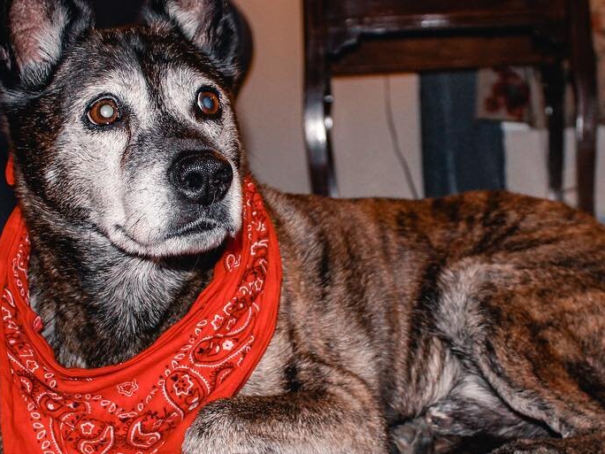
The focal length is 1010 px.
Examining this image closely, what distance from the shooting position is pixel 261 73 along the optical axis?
627 centimetres

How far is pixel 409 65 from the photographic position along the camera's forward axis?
4837 mm

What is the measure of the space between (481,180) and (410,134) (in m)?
0.55

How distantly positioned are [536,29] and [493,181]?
5.33 feet

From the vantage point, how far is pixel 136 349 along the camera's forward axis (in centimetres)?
207

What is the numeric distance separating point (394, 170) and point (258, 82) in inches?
39.6

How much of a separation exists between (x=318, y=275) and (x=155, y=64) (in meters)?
0.60

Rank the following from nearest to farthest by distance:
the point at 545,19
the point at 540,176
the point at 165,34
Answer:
the point at 165,34, the point at 545,19, the point at 540,176

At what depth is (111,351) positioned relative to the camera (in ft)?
6.77

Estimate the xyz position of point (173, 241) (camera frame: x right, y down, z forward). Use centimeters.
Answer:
(-25, 3, 194)

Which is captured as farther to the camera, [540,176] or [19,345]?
[540,176]

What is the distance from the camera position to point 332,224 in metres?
2.49

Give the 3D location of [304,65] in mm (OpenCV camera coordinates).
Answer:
(11, -695, 4371)

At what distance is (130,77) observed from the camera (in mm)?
2127

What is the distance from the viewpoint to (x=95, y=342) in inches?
81.5

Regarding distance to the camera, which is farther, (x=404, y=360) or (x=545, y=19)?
(x=545, y=19)

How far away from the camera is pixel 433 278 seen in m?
2.40

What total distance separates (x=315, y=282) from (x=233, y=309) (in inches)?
13.3

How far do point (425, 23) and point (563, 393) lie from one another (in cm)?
251

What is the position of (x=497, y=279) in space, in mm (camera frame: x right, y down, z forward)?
(439, 117, 2244)

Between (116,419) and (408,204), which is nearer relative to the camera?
(116,419)

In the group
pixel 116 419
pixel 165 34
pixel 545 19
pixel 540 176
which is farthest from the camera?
pixel 540 176

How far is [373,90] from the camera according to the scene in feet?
20.0
